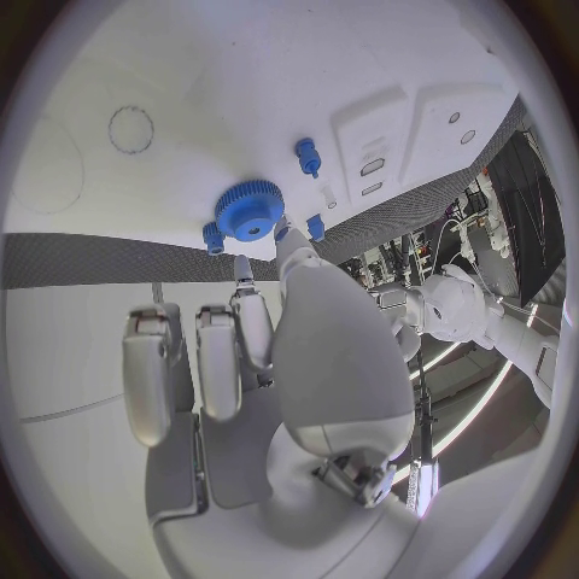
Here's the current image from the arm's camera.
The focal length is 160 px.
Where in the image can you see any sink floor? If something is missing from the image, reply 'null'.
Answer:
null
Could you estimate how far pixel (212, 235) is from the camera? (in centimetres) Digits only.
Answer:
14.1
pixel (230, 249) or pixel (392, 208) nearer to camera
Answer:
pixel (230, 249)
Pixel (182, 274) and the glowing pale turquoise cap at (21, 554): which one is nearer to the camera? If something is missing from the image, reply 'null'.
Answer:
null
